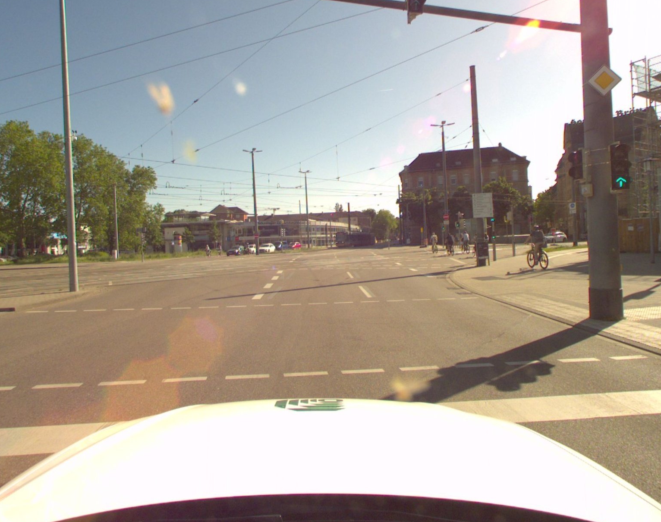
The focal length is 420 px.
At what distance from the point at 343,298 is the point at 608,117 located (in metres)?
7.11

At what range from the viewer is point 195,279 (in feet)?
60.4

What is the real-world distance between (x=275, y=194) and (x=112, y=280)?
16.5 metres

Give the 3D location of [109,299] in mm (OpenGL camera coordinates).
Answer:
(-6497, -1120, -11889)

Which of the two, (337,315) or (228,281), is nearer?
(337,315)

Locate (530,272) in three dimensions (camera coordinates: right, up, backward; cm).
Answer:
(775, -40, -1701)

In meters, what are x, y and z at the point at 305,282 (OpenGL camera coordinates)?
(-1.02, -0.82, -16.34)

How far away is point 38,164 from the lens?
173 ft

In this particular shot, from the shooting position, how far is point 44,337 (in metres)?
7.04

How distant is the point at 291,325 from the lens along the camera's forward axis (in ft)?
26.1

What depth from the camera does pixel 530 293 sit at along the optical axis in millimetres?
11796

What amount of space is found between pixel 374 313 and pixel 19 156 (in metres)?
58.5

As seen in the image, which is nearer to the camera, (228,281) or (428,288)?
(428,288)

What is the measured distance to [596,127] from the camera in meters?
7.93

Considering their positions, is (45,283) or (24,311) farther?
(45,283)

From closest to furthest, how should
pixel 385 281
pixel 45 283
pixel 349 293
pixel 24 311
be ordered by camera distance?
pixel 24 311
pixel 349 293
pixel 385 281
pixel 45 283

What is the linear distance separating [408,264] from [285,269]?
7.31 meters

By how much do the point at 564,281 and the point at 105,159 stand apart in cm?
7061

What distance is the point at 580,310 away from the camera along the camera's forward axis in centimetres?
899

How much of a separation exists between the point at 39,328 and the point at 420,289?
1039cm

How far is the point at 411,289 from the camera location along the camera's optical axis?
45.2 feet

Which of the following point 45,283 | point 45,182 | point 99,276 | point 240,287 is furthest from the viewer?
point 45,182

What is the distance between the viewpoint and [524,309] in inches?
376
